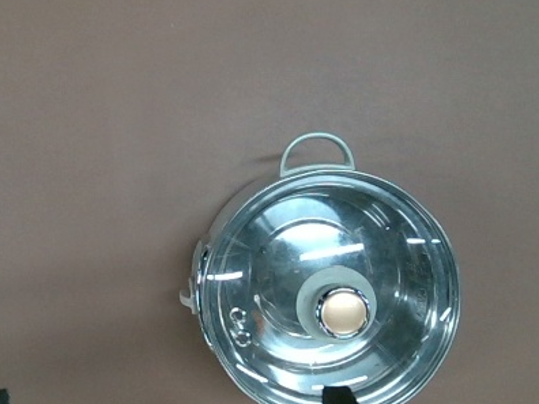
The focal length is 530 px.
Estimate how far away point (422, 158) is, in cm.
61.5
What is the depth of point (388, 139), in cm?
61.5
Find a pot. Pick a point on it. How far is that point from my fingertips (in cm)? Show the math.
Where the fingertips would meet: pixel (167, 396), depth ≈ 16.4 cm
Pot: pixel (324, 280), depth ≈ 45.8 cm
Ahead = object depth − fingertip depth = 45.8 − 16.4 = 29.4 cm
Right of the fingertips ≈ 11.7 cm
Down from the fingertips ≈ 0.6 cm
Total distance = √(ahead² + right² + down²) = √(29.4² + 11.7² + 0.6²) = 31.6 cm
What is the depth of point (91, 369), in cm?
63.3
